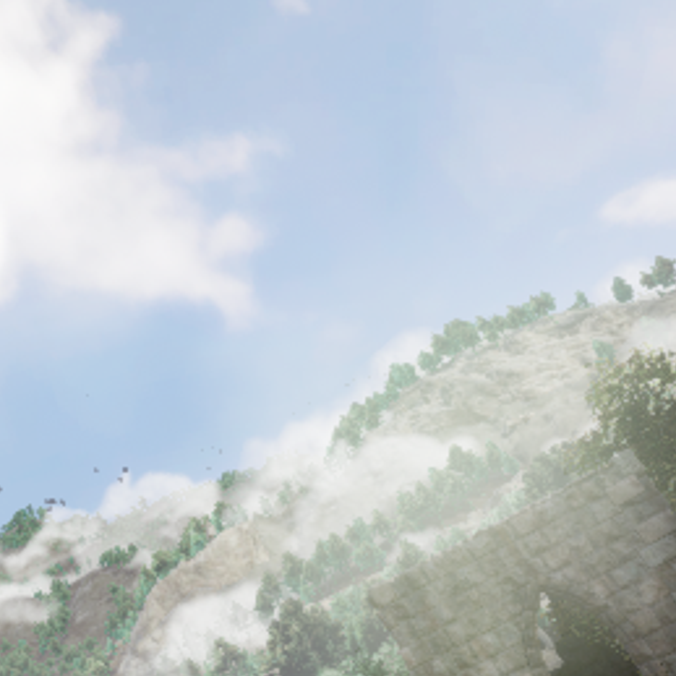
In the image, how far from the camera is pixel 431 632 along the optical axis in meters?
17.4

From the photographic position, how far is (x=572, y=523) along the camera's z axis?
18.0m

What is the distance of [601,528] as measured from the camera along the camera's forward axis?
17.9 m

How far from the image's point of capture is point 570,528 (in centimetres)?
1797

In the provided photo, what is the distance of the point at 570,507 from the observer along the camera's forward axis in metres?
18.1

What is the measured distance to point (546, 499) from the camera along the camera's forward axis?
18.2 metres

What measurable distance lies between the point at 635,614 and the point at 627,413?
4.70m

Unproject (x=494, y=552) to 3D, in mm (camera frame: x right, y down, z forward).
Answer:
(2988, 4353, 17898)

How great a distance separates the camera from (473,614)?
57.3ft

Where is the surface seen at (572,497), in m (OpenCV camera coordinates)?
(4.55, 3.24, 18.18)

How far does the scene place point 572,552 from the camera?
58.4 feet

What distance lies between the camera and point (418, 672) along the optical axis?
17.2 metres

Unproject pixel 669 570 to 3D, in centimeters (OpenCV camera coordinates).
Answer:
(610, 445, 1755)
